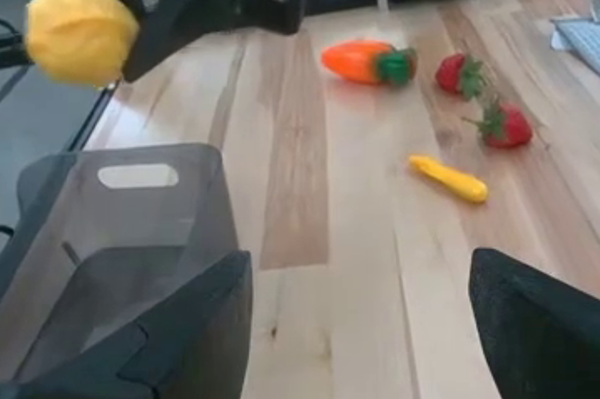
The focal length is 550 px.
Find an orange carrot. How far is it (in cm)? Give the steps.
Location: (366, 62)
Opposite edges: (323, 62), (415, 62)
Apparent size = 415 - 323 = 92 px
Actual size ≈ 8.8 cm
Depth = focal length · actual size / apparent size = 550 · 8.8 / 92 = 52.6 cm
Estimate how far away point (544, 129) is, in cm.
41.7
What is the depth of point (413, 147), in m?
0.426
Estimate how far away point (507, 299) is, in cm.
8.9
